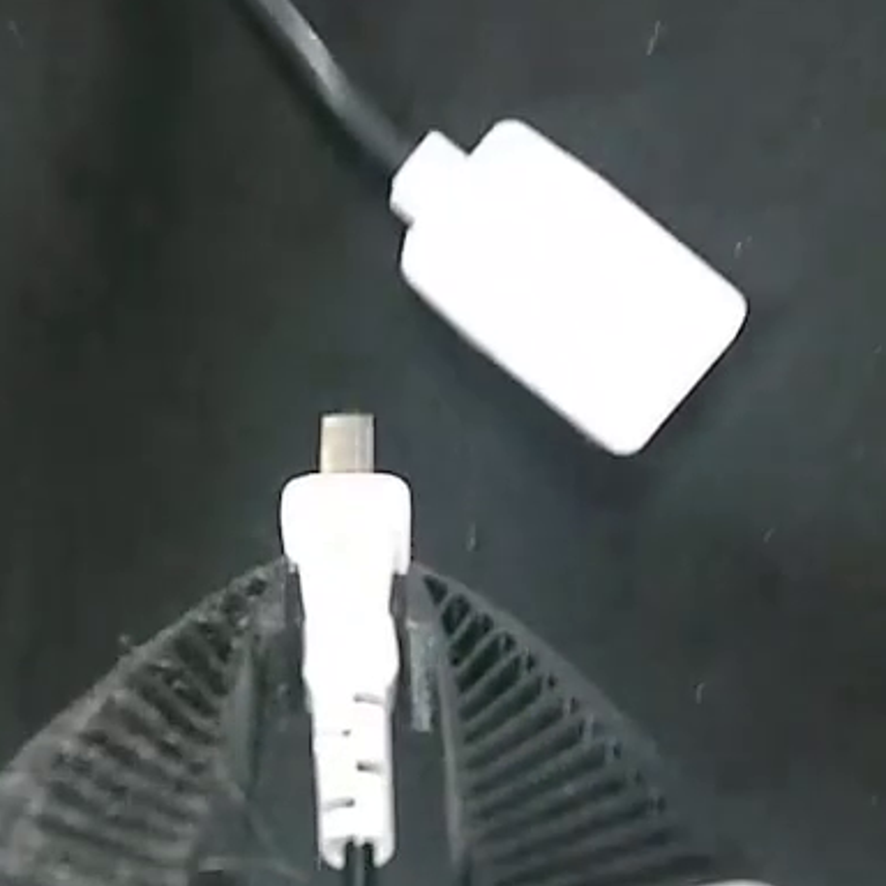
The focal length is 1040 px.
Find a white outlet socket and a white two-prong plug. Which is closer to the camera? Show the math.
White outlet socket: pixel (571, 312), depth ≈ 15.8 cm
White two-prong plug: pixel (349, 520), depth ≈ 12.6 cm
Depths: 12.6 < 15.8
Closer to the camera: white two-prong plug
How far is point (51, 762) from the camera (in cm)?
9.3
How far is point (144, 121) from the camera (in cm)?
17.3
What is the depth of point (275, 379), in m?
0.178
